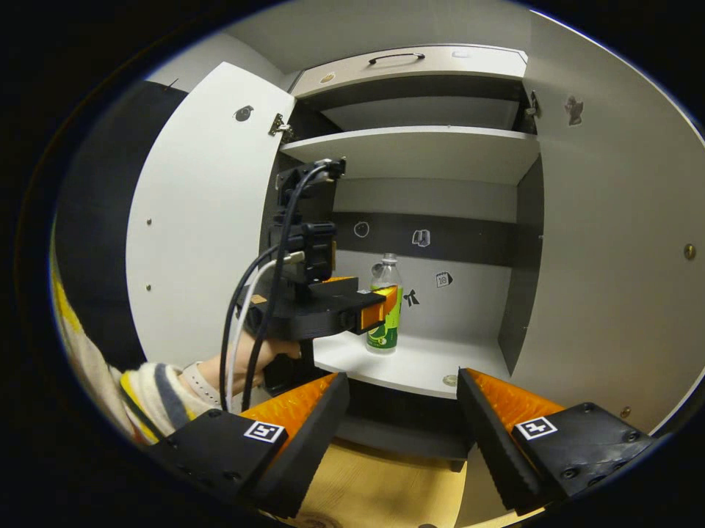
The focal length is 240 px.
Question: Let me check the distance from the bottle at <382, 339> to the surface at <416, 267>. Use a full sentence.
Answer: The estimated distance from the surface at <416, 267> to the bottle at <382, 339> is 223 mm.

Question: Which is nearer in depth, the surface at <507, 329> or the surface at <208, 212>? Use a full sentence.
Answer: Comparing the surface at <507, 329> with the surface at <208, 212>, the nearer to the camera is the surface at <208, 212>.

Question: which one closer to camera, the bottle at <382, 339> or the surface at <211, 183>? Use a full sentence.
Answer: Out of the bottle at <382, 339> and the surface at <211, 183>, closest to the camera is the surface at <211, 183>.

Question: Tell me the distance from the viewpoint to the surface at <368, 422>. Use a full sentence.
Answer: The z-distance from the camera to the surface at <368, 422> is 421 mm.

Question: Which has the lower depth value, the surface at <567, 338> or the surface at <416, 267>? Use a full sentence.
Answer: Of the two, the surface at <567, 338> and the surface at <416, 267>, the one nearest the camera is the surface at <567, 338>.

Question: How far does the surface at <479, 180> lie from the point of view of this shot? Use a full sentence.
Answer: The surface at <479, 180> has a depth from the camera of 470 mm.

